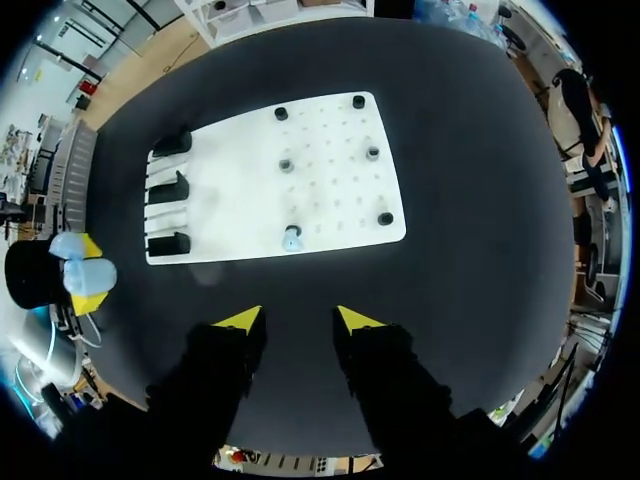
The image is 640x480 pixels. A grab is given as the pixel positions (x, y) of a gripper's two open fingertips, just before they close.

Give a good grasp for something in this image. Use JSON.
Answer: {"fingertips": [[277, 239], [318, 239]]}

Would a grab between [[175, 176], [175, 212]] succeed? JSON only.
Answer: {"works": true}

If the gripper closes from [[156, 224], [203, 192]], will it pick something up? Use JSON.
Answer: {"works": false, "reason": "slips"}

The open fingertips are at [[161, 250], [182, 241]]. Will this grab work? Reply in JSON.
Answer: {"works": false, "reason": "too_narrow"}

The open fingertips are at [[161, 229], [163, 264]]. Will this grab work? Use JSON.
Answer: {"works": true}

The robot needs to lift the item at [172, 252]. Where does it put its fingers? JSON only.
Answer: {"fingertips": [[173, 226], [176, 265]]}

